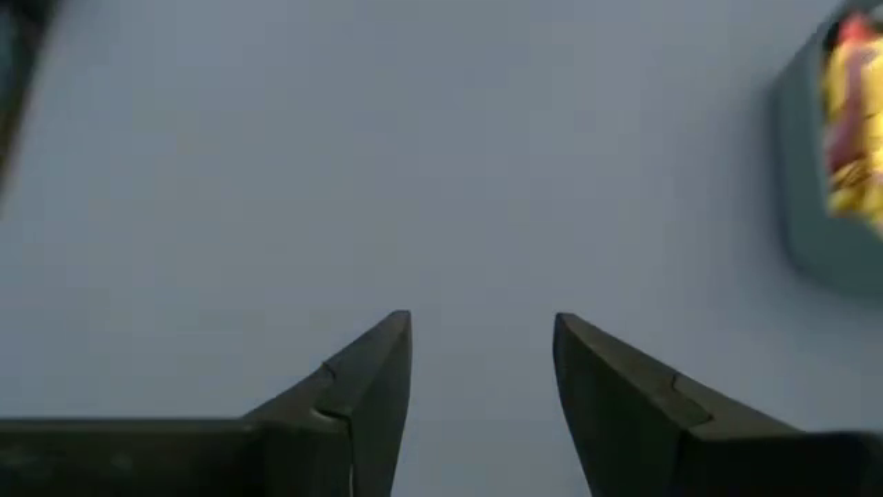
The approach depth from the fingertips to the teal bin @ [835, 247] is about 9.7 centimetres.
To line the gripper up with the teal bin @ [835, 247], it needs to move 16.9 centimetres right.
